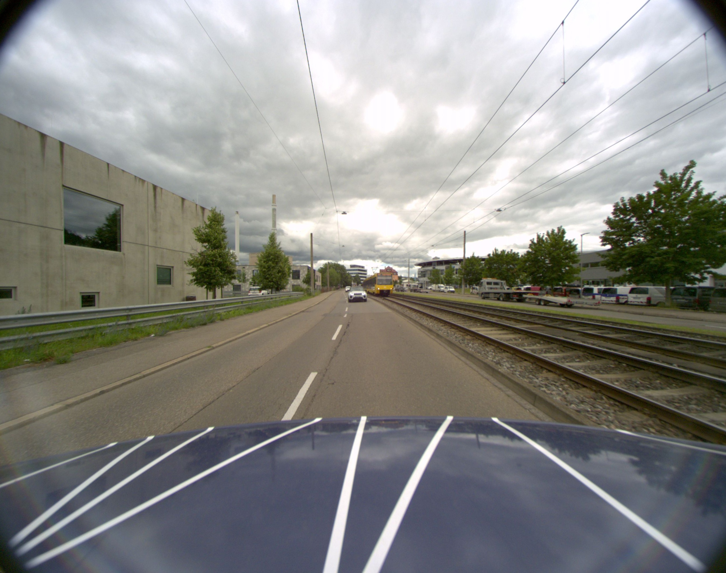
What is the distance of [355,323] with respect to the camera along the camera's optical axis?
458 inches

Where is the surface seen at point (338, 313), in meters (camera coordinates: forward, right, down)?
(16.47, -1.69, 1.57)

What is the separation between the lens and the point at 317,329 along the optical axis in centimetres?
1043

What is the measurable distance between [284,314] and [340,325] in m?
6.49

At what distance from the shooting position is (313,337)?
346 inches

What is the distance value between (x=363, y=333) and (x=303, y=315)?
8004 millimetres

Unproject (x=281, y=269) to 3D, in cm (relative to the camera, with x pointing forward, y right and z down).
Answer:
(2682, -873, -210)

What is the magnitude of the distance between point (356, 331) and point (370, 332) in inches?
21.9

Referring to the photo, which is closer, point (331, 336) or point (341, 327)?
point (331, 336)

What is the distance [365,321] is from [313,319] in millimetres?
3521

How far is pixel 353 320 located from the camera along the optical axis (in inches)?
510

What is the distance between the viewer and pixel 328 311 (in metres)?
19.3

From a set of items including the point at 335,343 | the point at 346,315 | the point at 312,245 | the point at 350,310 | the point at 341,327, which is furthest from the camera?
the point at 312,245

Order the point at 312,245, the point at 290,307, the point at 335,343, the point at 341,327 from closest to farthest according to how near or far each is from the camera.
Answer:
the point at 335,343
the point at 341,327
the point at 290,307
the point at 312,245

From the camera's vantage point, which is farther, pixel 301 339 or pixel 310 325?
pixel 310 325

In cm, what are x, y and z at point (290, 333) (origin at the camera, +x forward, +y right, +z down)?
(1024, -298, 177)

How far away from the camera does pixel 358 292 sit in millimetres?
25906

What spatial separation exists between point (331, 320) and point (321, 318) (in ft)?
2.19

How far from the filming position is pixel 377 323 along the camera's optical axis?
1227 centimetres

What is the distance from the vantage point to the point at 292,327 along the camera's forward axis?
11237mm

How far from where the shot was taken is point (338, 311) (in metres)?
18.2

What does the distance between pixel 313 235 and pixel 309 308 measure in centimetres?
3343

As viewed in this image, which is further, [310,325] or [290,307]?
[290,307]
